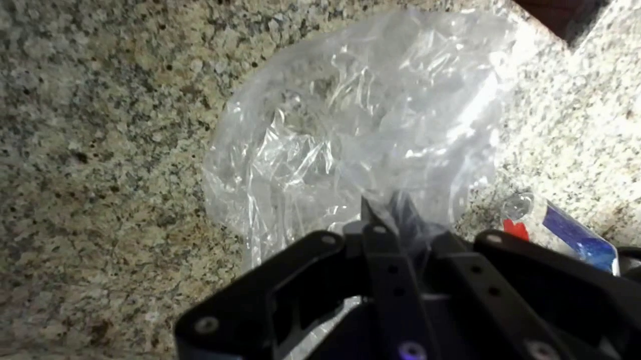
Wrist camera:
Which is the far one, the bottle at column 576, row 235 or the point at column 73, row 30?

The bottle at column 576, row 235.

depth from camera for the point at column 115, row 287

427 mm.

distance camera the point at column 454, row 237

126 mm.

